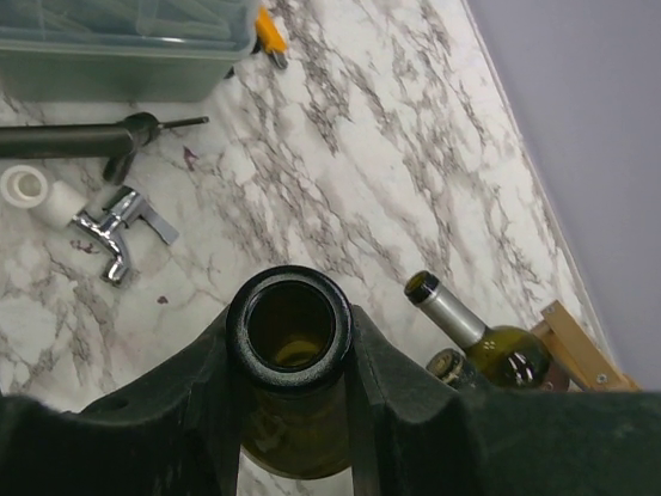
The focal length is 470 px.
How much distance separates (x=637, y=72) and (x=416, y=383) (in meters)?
0.672

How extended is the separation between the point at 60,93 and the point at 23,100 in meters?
0.036

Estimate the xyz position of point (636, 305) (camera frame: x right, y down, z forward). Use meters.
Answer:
(0.433, 0.081, 0.666)

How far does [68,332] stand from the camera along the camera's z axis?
1.283ft

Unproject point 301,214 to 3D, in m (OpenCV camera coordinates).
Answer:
(-0.032, -0.037, 0.519)

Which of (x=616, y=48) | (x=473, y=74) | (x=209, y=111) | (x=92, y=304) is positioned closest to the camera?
(x=92, y=304)

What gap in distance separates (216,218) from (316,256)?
0.115m

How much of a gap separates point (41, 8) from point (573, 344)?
0.474m

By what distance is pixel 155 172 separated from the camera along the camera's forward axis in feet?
1.494

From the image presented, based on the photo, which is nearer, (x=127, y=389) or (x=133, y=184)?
(x=127, y=389)

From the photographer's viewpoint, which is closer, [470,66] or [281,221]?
[281,221]

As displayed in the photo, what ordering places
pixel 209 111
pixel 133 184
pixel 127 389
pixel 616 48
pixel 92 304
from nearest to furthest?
pixel 127 389 < pixel 92 304 < pixel 133 184 < pixel 209 111 < pixel 616 48

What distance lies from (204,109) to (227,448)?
0.445 m

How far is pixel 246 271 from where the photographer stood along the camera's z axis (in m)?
0.475

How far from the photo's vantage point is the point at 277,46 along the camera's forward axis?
1.753 feet

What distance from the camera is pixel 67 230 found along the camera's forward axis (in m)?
0.409

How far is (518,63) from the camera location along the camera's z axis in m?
0.711

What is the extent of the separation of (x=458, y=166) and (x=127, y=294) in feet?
1.483

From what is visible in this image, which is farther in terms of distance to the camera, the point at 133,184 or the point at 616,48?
the point at 616,48

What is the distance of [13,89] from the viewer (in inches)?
15.33

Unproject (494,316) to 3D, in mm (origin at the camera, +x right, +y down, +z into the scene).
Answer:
(213, 89, 613)

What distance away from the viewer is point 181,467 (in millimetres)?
74

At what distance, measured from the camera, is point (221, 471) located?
0.101 metres
